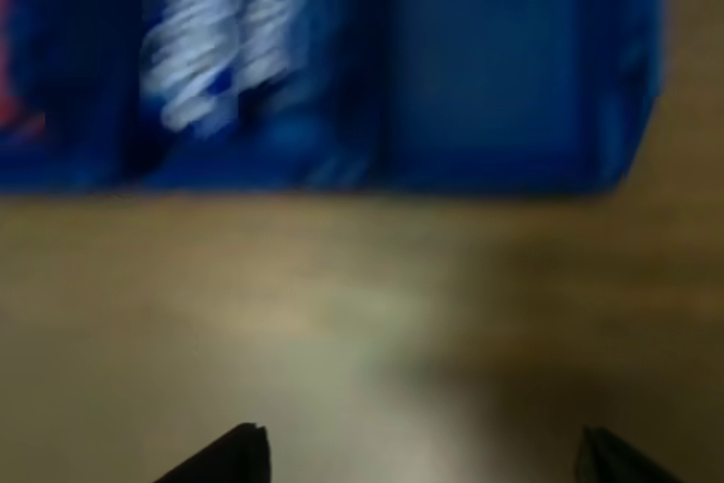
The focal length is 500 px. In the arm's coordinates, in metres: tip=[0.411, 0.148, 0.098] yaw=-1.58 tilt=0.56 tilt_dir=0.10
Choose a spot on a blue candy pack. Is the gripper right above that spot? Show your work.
Blue candy pack: pixel (41, 53)
Going straight down, the gripper lands at: (449, 365)
Offset right in the image ≈ -0.134 m
Offset up in the image ≈ 0.104 m
Image right, in the arm's axes = (cos(yaw), sin(yaw)) = (cos(-1.58), sin(-1.58)) = (-0.009, -1.000)
Image up, in the arm's axes = (-sin(yaw), cos(yaw)) = (1.000, -0.009)
Move = offset right * image right + offset up * image up = -0.134 * (-0.009, -1.000) + 0.104 * (1.000, -0.009) = (0.105, 0.133) m
Target = tip + move = (0.411, 0.148) + (0.105, 0.133) = (0.516, 0.281) m
Length of the move = sqrt(0.105^2 + 0.133^2) = 0.169 m
Lined up (within 0.02 m)? 0.169 >= 0.02, so no
